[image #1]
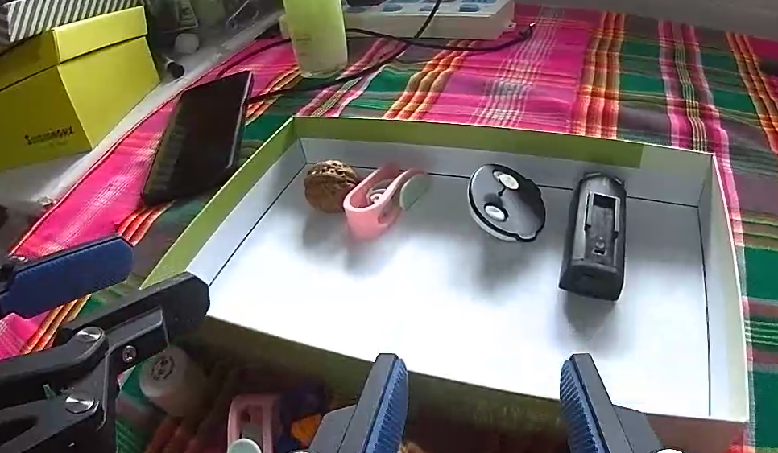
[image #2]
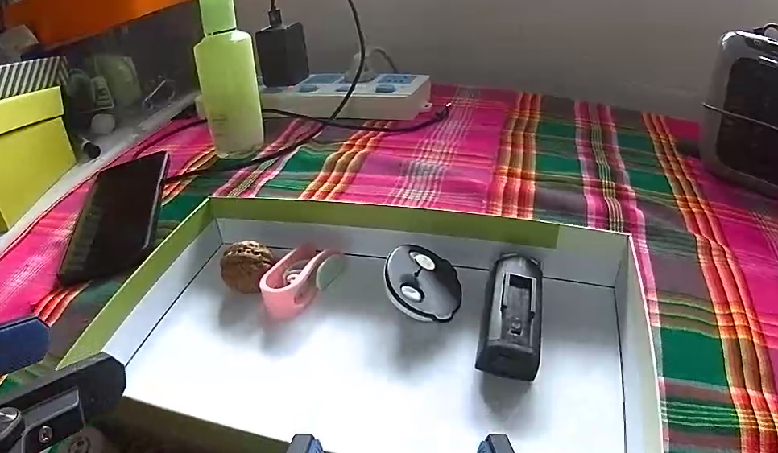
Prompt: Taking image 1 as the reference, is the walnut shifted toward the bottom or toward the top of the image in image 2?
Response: toward the bottom

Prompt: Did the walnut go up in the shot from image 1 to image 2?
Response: no

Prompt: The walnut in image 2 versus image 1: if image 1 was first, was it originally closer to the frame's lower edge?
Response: no

